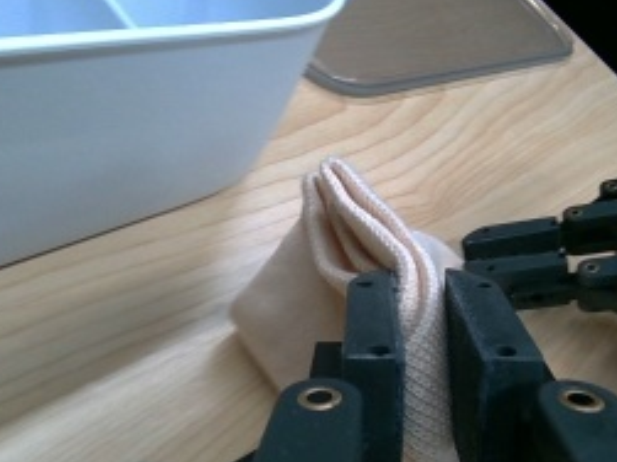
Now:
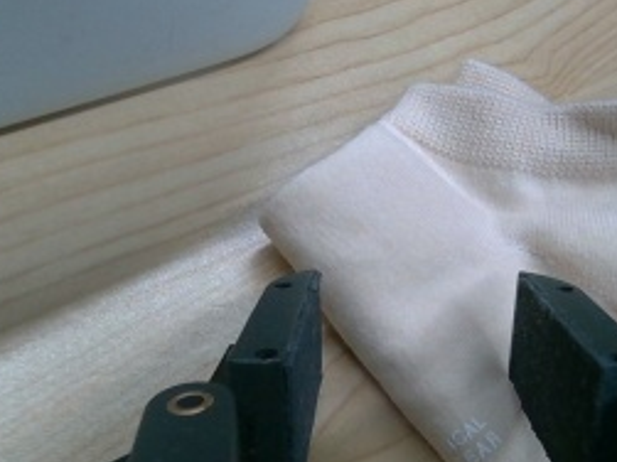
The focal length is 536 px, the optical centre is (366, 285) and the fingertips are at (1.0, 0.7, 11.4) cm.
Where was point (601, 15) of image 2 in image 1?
[470, 155]
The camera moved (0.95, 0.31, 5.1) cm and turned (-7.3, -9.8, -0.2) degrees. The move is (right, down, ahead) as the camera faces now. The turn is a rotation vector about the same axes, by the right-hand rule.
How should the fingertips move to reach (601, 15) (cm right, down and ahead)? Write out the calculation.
Match in image 1: (470, 155)
Lens distortion: small
With the camera's turn undone = (470, 155) rotated by (7.3, 9.8, 0.2) degrees = (577, 72)
Shift in y = 72 - 15 = 57 px
Pixels from centre = 72 - 285 = -213 px
Depth = (focal length * move down - pixels from centre * move ahead) / shift = (536 * 0.31 - (-213) * 5.1) / 57 = (166.16 - (-1086.3)) / 57 = 1252.46 / 57 = 22.0 cm
Right of the camera ~ 9.8 cm
Down from the camera ~ -11.2 cm
From the fingertips = (right, down, depth) - fingertips = (9.8, -11.2, 22.0) - (1.0, 0.7, 11.4) = (8.8, -11.9, 10.6) cm
If I closed now, would that point be between the fingertips? no
